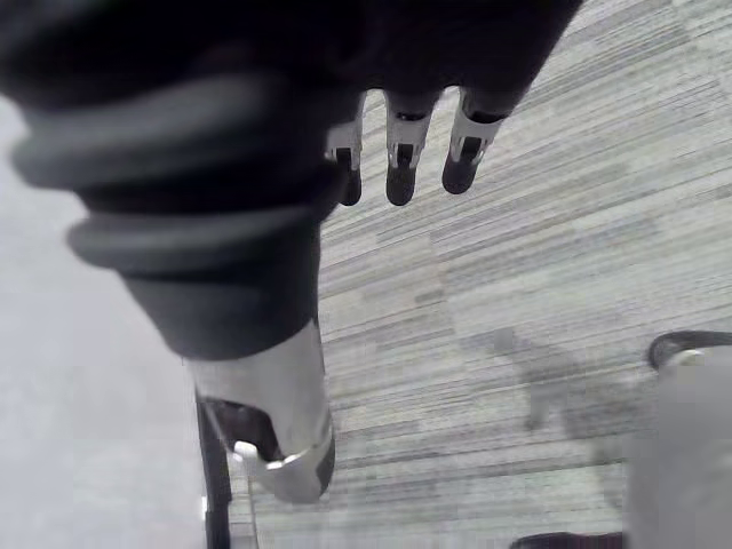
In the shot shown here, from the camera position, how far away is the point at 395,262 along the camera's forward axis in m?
0.70

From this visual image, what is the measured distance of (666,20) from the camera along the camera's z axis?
55.6 centimetres

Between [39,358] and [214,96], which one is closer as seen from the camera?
[214,96]

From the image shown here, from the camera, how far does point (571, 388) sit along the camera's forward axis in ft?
1.69

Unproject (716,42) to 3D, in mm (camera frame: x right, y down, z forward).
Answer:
(566, -382, 511)

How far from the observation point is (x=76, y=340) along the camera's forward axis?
1.858 ft

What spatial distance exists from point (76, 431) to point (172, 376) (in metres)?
0.18

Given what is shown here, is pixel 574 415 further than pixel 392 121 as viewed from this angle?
Yes

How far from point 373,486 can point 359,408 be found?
0.436ft

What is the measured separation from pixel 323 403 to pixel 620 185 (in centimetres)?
64.6

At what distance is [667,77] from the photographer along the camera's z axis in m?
0.54

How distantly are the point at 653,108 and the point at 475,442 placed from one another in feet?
1.97

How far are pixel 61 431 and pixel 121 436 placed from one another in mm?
90

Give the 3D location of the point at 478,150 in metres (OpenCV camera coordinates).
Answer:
(0.051, -0.057, 0.144)

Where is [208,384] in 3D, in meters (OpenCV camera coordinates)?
(-0.027, 0.018, 0.063)

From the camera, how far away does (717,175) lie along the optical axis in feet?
1.57

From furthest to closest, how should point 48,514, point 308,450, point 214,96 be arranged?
point 48,514, point 308,450, point 214,96

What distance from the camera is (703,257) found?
1.539ft

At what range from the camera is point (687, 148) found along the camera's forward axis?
0.50 meters

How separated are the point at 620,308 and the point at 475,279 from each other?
0.21 metres

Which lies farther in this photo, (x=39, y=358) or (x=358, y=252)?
(x=358, y=252)

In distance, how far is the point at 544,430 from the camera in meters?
0.52

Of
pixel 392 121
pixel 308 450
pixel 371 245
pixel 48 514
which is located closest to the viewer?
pixel 308 450
